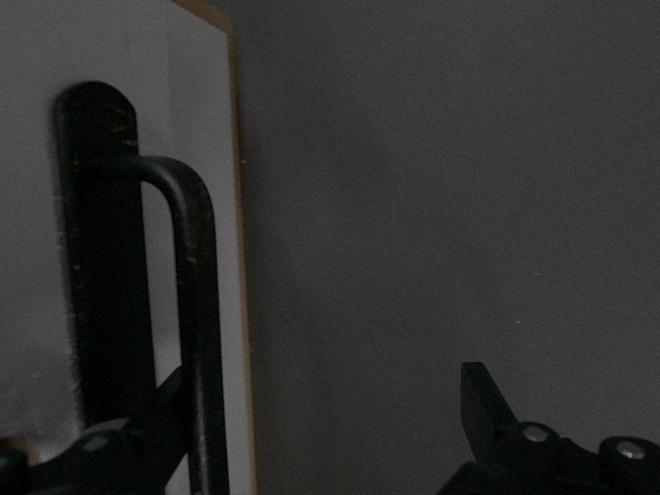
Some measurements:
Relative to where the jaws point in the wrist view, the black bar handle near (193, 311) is 42 millimeters up.
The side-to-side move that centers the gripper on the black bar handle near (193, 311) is 36 millimeters to the left.
